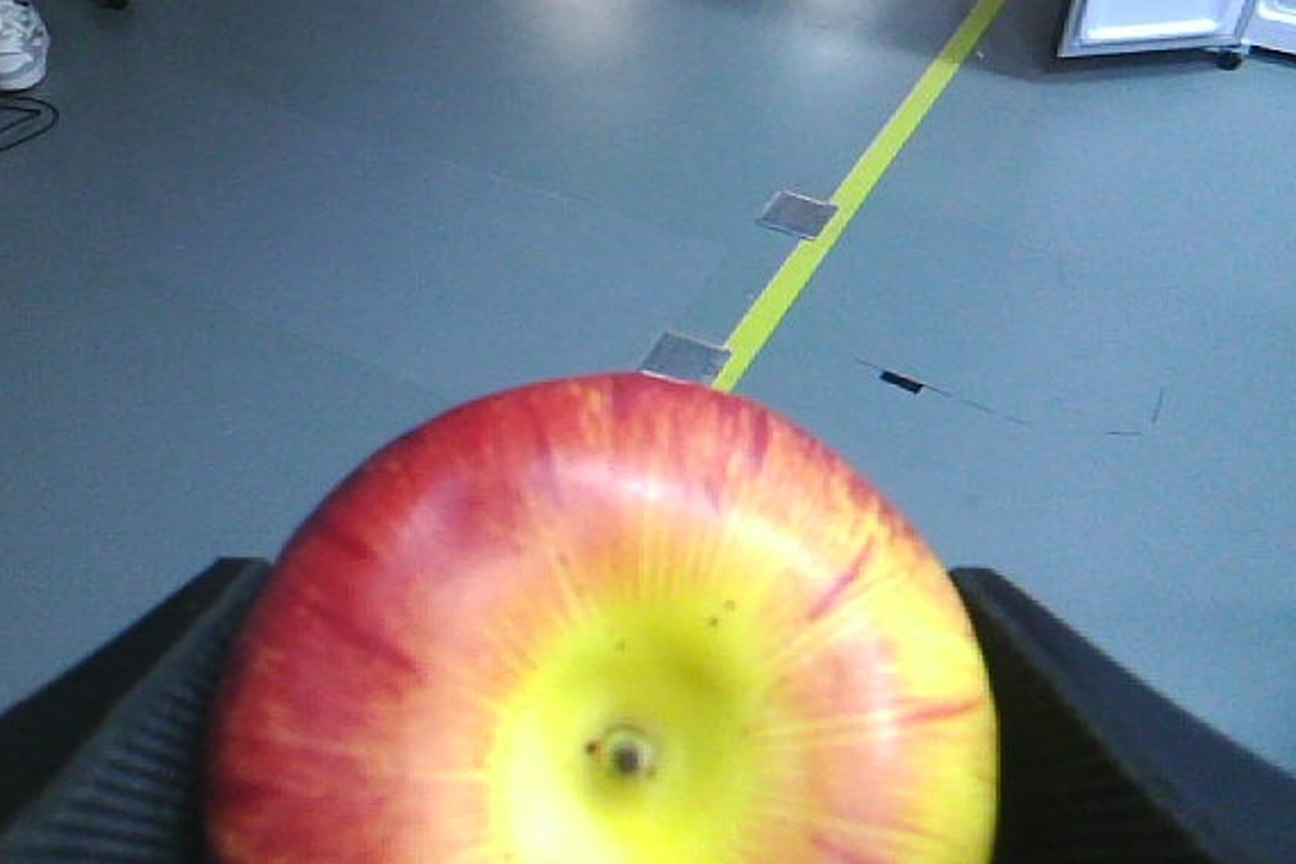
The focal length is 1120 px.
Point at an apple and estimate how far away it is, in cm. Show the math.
Pixel: (605, 671)
Edges: (230, 659), (981, 659)
Size in pixels = 981 − 230 = 751 px
Actual size ≈ 6.8 cm
Distance = focal length × actual size / size in pixels = 1120 × 6.8 / 751 = 10.1 cm
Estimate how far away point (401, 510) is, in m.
0.102
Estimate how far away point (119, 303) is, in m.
1.957
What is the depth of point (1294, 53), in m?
2.321
